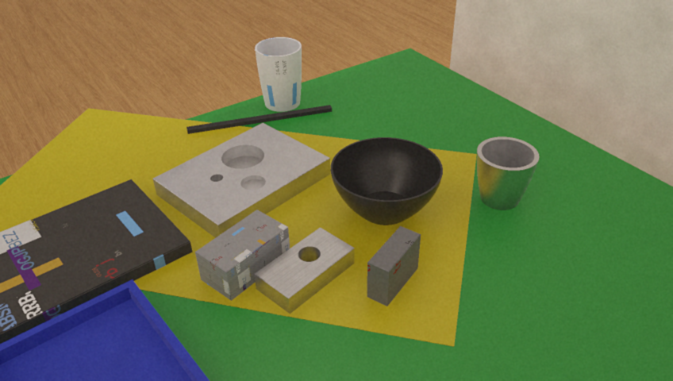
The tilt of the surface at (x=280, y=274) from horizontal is 0°.
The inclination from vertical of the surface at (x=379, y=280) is 0°.
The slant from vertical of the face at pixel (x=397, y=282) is 0°.
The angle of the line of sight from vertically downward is 53°.
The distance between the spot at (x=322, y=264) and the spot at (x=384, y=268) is 7 cm.
